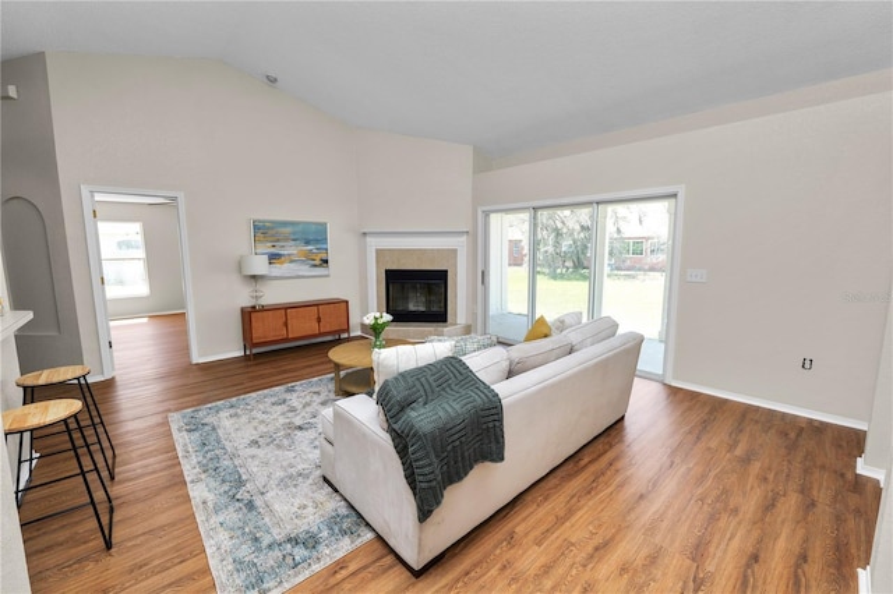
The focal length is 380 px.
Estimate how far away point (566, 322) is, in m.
3.045
